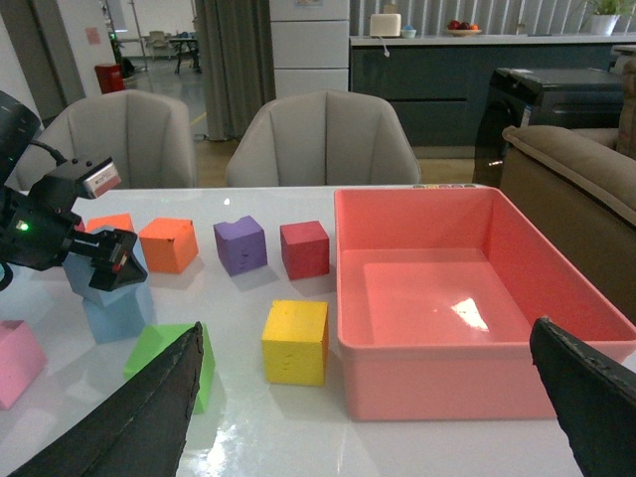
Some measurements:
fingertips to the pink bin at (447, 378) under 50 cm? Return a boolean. true
